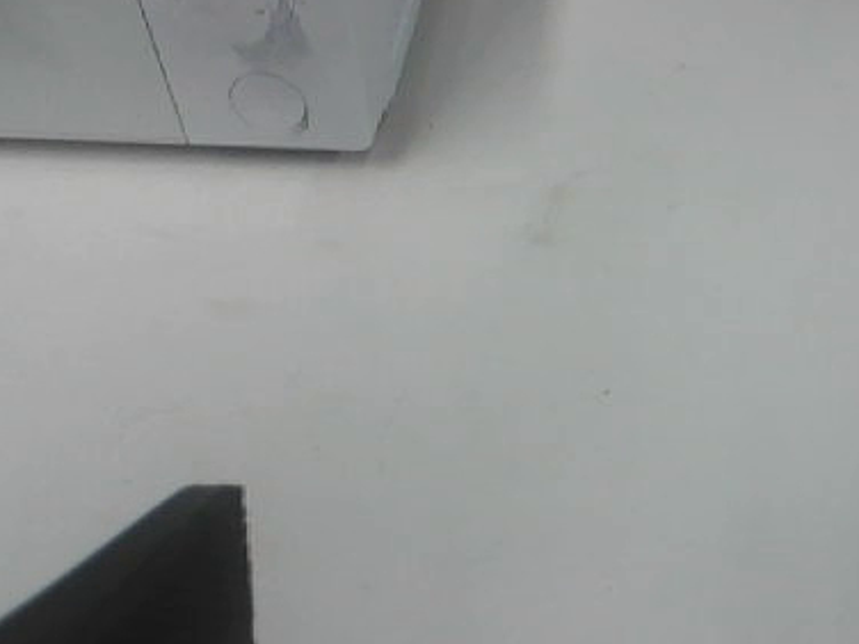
width across the round button at (268, 103)	0.035 m.
